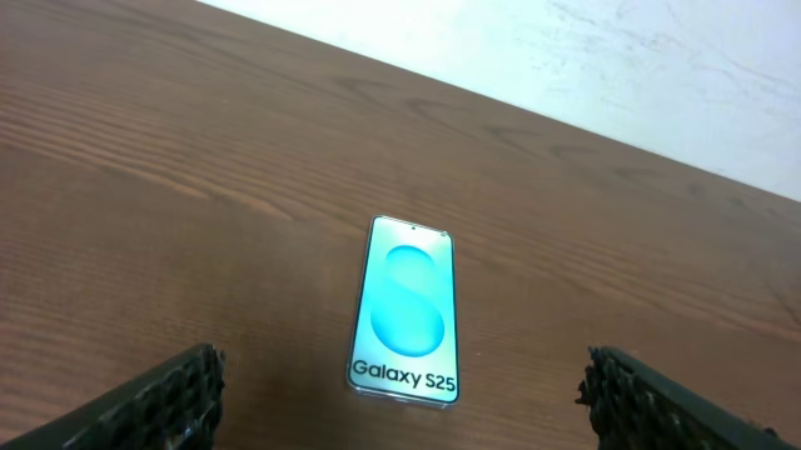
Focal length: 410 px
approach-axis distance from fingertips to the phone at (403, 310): 150 millimeters
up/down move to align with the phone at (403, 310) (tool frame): down by 100 millimeters
